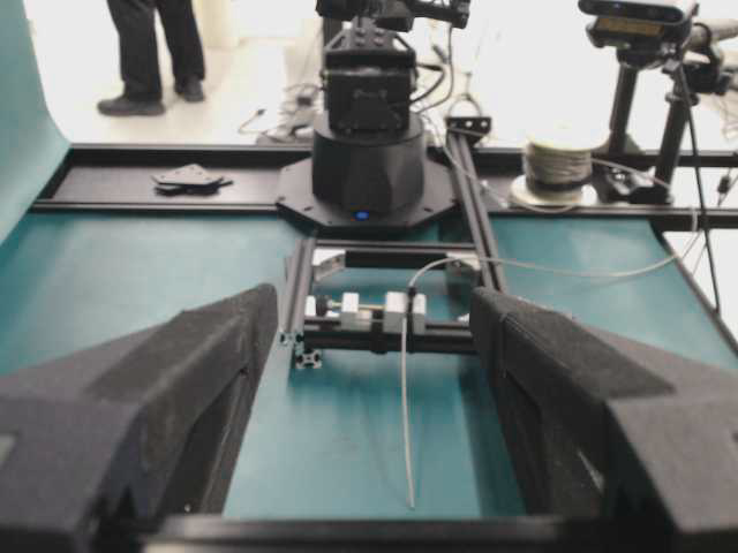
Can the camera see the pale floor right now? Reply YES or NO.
YES
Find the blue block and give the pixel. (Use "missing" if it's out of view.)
missing
